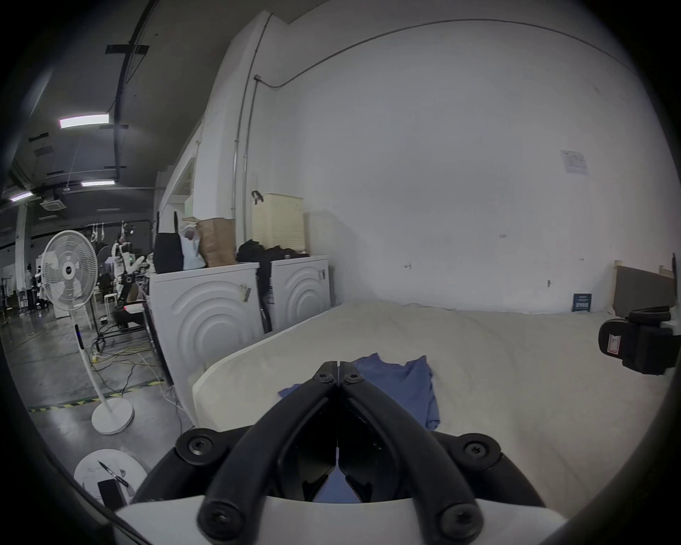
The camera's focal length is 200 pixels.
Could you work out the distance between the point at (361, 408) and the point at (222, 196)? Answer in centimeters. Approximately 206.4 cm
Compute the depth difference, the point at (172, 190) minus the point at (294, 168). Answer in centimeters. Approximately 106.5 cm
Could you estimate how far the point at (211, 312) is from the camera? Answer in centimeters. Approximately 79.0 cm
Camera-to-point at (338, 312) range? Answer in centimeters. Approximately 117.1 cm
Could you check if the point at (222, 196) is closer to the camera than 300 cm? Return a boolean. True
